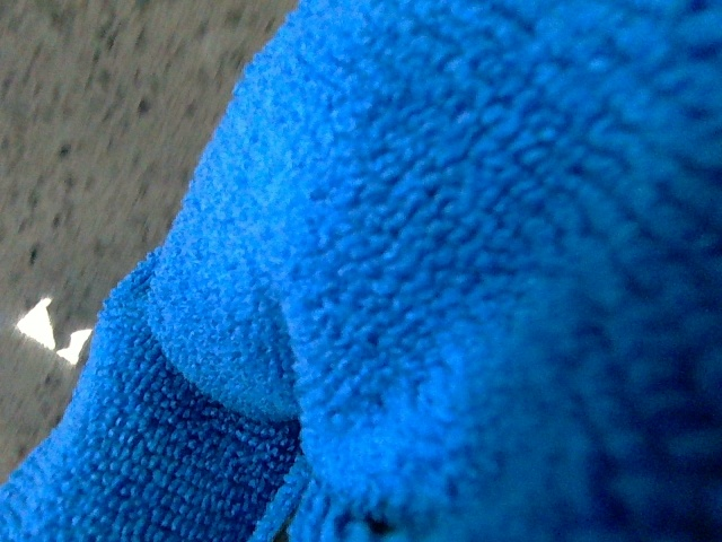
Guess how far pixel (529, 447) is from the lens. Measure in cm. Its depth is about 7 centimeters.
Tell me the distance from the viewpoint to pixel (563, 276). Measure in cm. Somewhere near 7 centimeters.
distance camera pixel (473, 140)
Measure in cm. Depth: 7 centimeters.
